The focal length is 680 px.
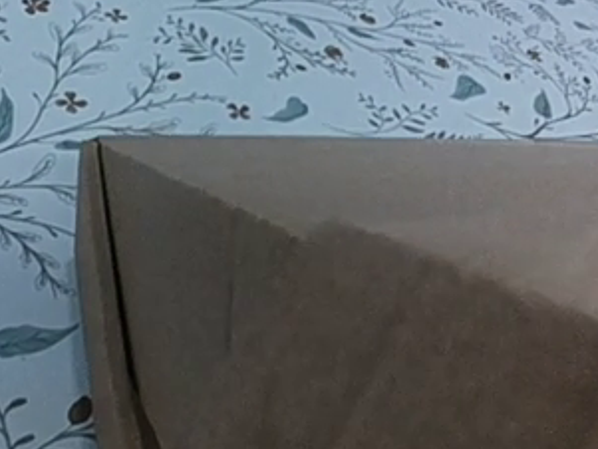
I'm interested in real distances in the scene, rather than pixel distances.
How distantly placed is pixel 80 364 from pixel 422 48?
0.299 m

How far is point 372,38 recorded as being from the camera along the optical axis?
415 mm

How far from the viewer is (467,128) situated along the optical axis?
38.7cm

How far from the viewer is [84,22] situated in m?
0.340

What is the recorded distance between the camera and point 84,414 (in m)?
0.221

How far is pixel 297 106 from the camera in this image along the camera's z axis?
35.0cm

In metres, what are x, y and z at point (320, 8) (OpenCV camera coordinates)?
(0.015, -0.137, 0.417)

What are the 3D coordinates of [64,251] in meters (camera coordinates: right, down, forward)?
(-0.092, 0.012, 0.256)

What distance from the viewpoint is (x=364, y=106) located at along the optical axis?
369 mm

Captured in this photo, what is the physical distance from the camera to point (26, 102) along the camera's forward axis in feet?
0.966

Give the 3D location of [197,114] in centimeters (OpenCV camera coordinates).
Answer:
(-4.9, -5.4, 32.5)

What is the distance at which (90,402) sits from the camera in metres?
0.224

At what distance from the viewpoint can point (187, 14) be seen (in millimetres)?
372
